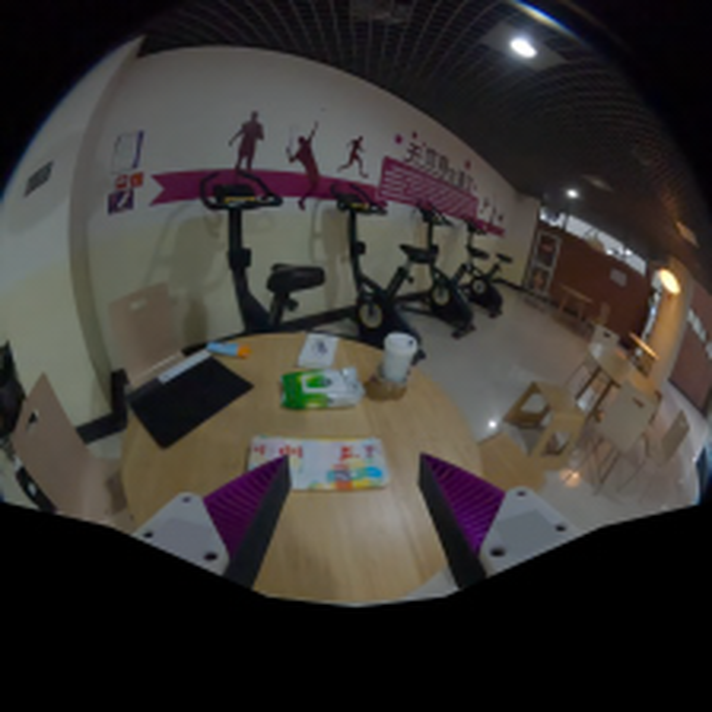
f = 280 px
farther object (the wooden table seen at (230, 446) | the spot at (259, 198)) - the spot at (259, 198)
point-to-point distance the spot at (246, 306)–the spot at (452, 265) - 378.2 cm
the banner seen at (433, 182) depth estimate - 308.8 cm
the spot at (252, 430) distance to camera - 60.1 cm
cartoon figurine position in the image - can't see any cartoon figurine
